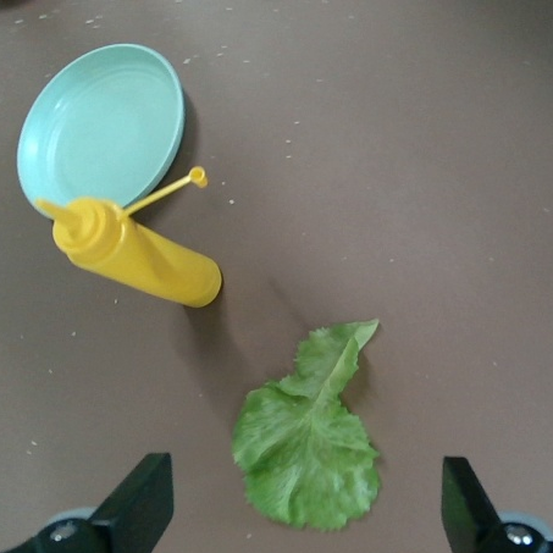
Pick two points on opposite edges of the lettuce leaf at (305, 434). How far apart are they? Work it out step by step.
True size: about 13.9 cm
Edges: (304, 341), (306, 526)
Size in the image = sqrt((306 - 304)^2 + (526 - 341)^2) = 185 px
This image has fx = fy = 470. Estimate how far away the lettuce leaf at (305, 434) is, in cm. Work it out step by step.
Distance = focal length * true size / size in the image = 470 * 13.9 / 185 = 35.3 cm
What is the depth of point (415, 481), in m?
0.344
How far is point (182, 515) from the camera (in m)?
0.387
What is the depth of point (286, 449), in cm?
36.4
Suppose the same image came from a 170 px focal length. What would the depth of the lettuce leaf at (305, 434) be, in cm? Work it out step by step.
Distance = focal length * true size / size in the image = 170 * 13.9 / 185 = 12.8 cm
